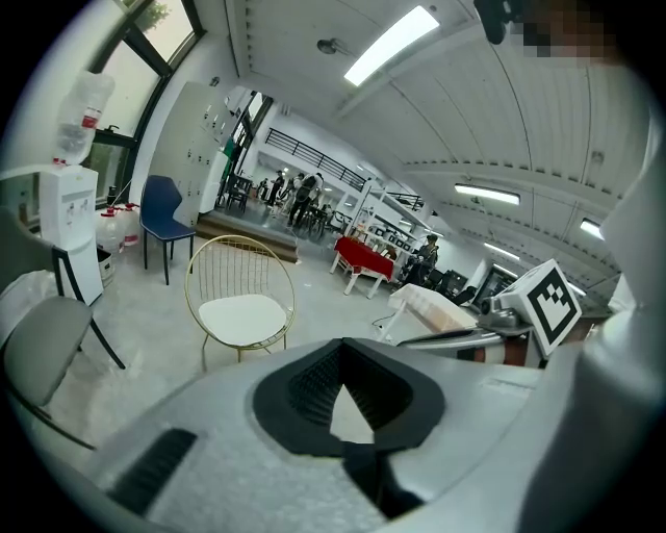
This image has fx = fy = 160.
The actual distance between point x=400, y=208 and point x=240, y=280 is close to 3.204 m.
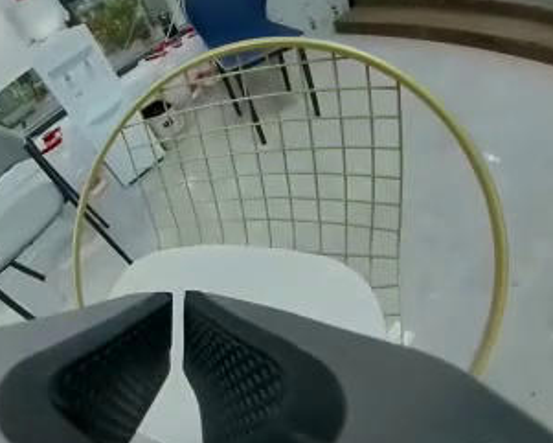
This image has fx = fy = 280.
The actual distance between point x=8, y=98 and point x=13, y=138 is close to 0.966 m.
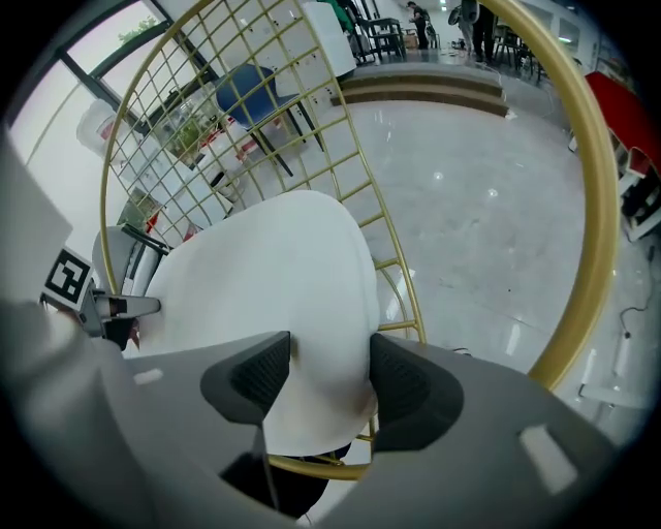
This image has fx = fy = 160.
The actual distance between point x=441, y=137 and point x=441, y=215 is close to 0.635 m.
